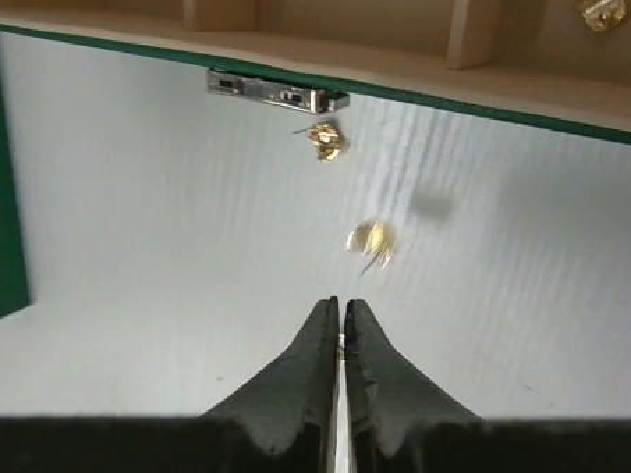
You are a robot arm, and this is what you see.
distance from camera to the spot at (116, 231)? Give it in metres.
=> 0.278 metres.
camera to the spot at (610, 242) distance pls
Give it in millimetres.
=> 166 millimetres.
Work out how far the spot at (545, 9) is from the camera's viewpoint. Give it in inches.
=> 6.0 inches.
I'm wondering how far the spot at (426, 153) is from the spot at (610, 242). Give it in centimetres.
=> 6.0 centimetres.
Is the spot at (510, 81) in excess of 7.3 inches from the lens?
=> No.
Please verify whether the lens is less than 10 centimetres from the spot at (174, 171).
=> No.
